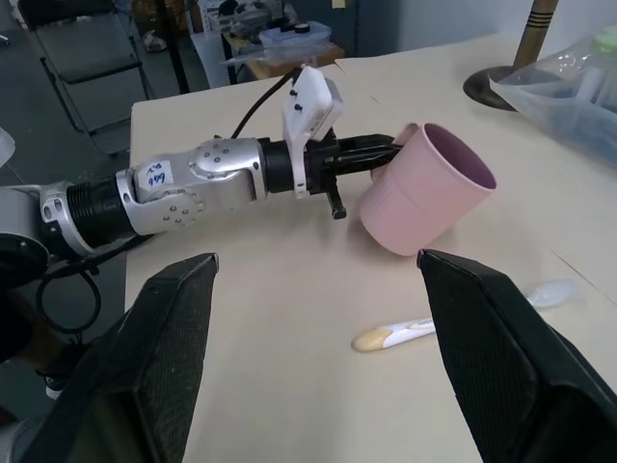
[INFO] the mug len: 11.2 centimeters
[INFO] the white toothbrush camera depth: 32.5 centimeters
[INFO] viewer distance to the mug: 28.8 centimeters
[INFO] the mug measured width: 7.2 centimeters
